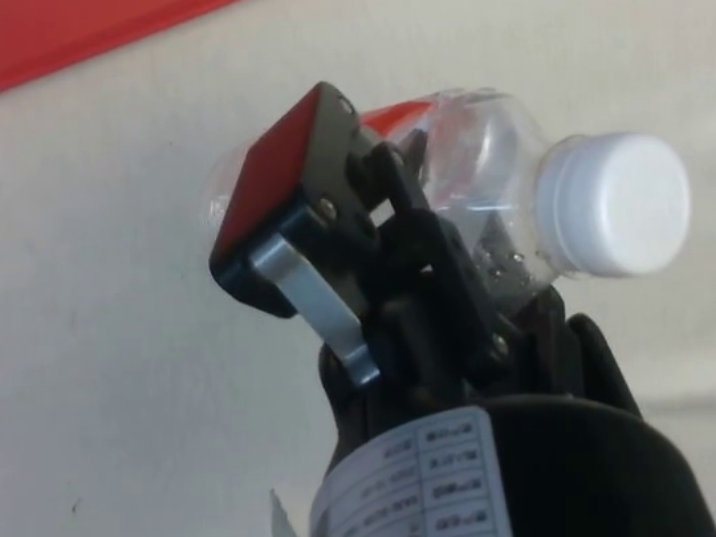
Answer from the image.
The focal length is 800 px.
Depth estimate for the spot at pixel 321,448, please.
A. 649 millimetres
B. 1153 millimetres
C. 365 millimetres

A

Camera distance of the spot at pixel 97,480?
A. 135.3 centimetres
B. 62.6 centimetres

B

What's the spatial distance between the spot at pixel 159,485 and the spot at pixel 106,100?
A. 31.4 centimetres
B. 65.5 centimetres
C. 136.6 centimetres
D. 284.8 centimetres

A

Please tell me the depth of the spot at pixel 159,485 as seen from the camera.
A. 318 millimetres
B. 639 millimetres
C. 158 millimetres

B

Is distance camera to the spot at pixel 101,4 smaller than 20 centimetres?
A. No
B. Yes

A

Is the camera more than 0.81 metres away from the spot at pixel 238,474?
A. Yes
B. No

B

